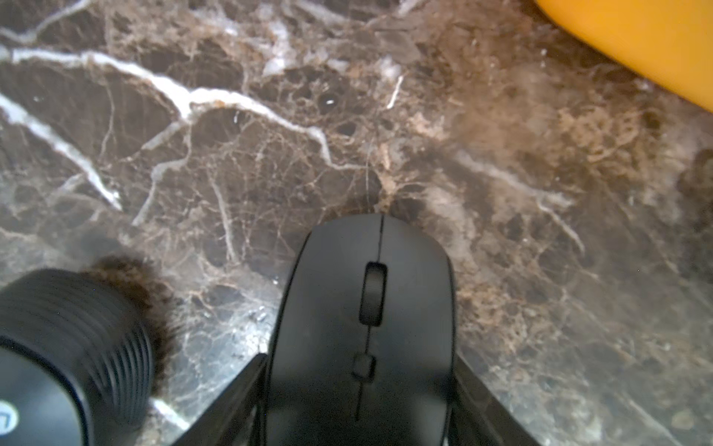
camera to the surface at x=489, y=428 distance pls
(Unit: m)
0.061
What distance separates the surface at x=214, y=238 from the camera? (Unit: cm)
9.9
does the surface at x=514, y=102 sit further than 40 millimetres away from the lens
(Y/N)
Y
